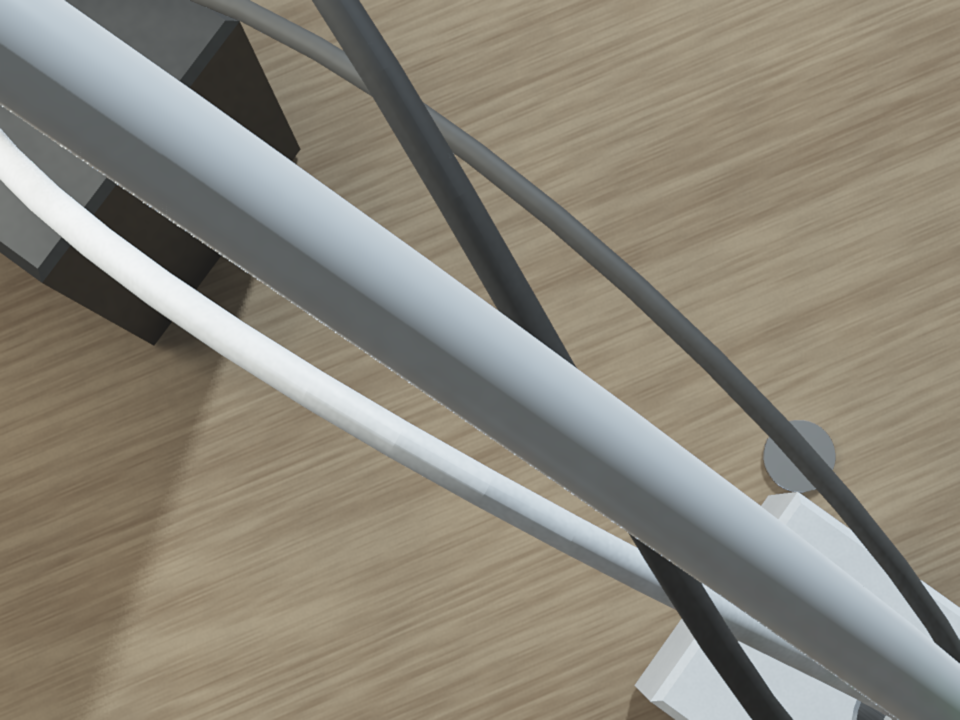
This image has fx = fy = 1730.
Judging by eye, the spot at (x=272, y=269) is 158 mm from the camera.
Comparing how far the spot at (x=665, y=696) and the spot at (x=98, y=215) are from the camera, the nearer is the spot at (x=98, y=215).
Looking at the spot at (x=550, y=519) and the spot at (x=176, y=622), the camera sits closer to the spot at (x=550, y=519).
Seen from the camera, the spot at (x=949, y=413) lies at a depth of 485 mm.
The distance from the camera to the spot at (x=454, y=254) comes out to 490 mm.
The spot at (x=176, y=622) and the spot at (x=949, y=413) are 223 mm apart.
